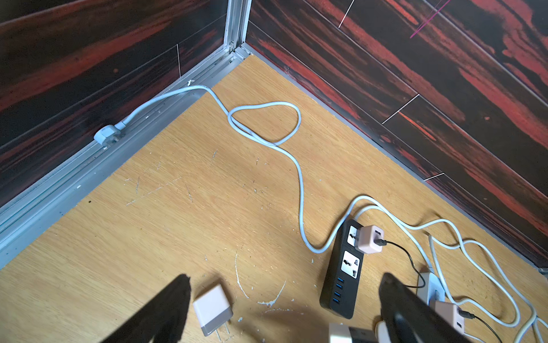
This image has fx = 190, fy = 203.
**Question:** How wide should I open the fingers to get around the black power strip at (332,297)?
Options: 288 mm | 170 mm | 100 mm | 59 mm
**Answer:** 59 mm

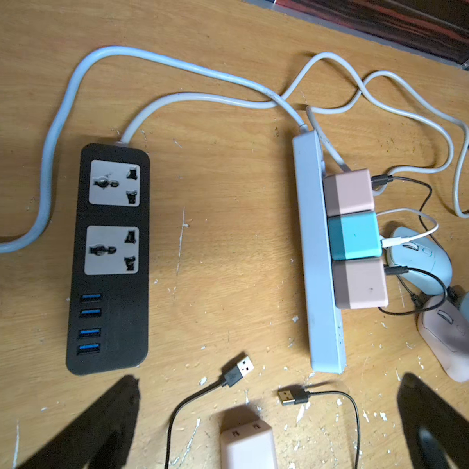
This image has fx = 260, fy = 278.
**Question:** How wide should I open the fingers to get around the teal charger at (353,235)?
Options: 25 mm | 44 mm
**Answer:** 44 mm

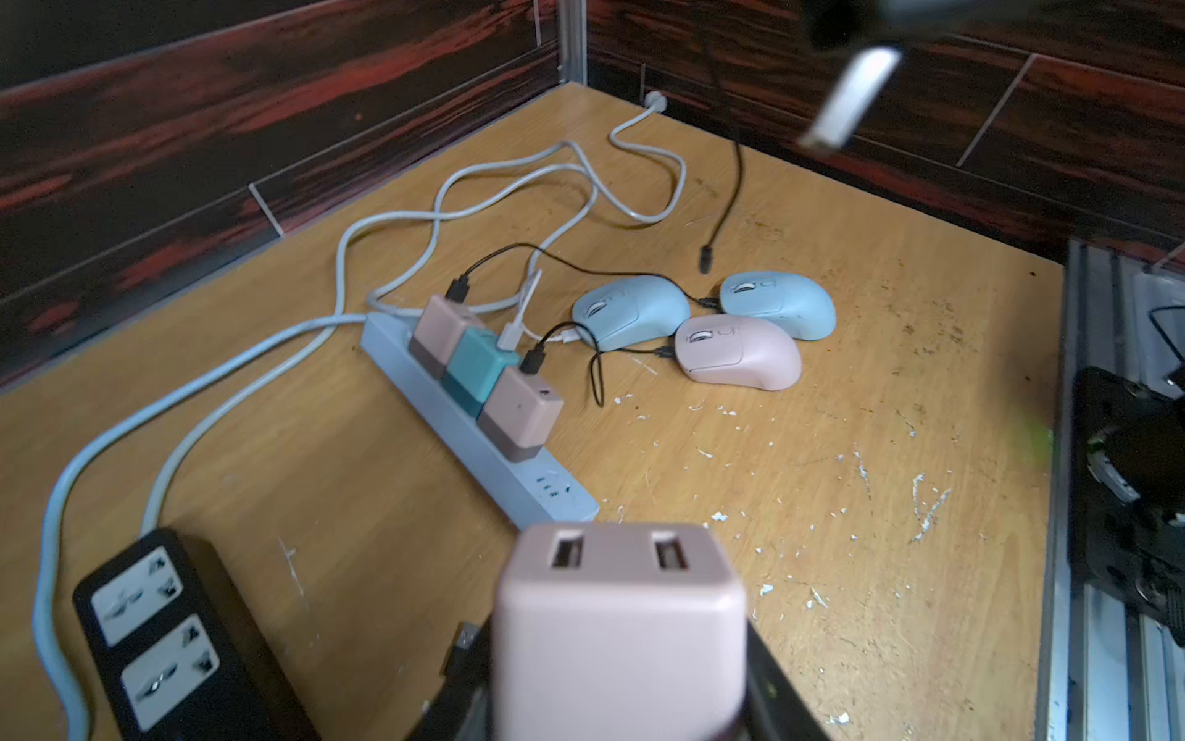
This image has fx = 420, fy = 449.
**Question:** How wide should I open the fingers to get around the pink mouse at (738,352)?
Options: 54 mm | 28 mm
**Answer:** 54 mm

